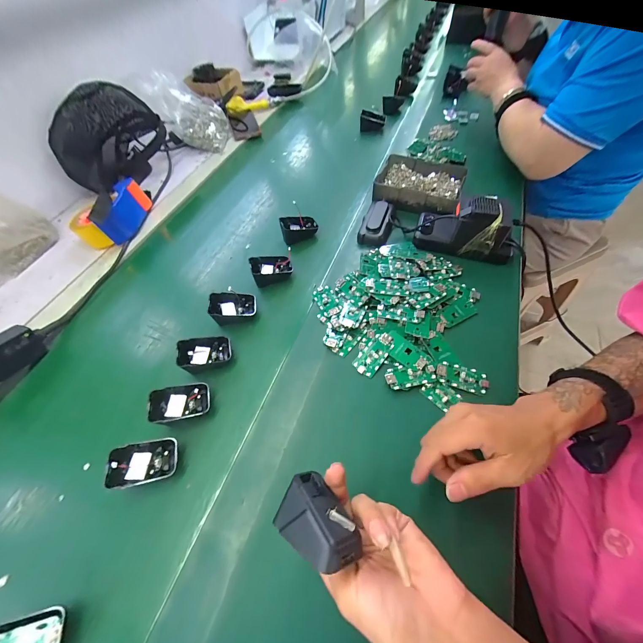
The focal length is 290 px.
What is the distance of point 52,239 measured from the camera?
24.14 inches

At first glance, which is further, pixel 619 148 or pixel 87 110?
pixel 87 110

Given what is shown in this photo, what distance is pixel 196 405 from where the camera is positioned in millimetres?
370

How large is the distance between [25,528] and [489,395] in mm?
565

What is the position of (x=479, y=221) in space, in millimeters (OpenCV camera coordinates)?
(239, -151, 433)

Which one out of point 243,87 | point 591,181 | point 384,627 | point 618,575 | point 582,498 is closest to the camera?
point 384,627

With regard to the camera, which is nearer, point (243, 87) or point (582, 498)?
point (582, 498)

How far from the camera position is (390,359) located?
390 mm

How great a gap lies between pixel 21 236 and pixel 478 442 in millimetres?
838

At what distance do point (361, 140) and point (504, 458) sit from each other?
0.868m

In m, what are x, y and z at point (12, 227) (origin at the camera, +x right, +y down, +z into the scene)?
(-0.596, -0.182, 0.551)

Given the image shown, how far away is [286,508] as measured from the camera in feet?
0.744

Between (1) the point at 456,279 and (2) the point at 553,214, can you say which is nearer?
(1) the point at 456,279

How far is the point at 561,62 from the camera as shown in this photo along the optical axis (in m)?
0.546

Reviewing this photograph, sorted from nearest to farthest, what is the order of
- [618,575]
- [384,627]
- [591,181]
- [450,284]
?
[384,627]
[618,575]
[450,284]
[591,181]

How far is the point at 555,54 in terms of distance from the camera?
570 millimetres

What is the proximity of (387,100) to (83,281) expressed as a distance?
937 mm

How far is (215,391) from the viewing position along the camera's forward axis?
0.396 m

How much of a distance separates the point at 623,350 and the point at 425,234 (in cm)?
29.5

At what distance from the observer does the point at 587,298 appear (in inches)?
49.33

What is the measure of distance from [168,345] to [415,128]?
0.832 m

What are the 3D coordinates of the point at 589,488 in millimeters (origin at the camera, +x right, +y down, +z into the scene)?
(307, 192, 328)

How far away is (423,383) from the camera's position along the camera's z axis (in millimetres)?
364
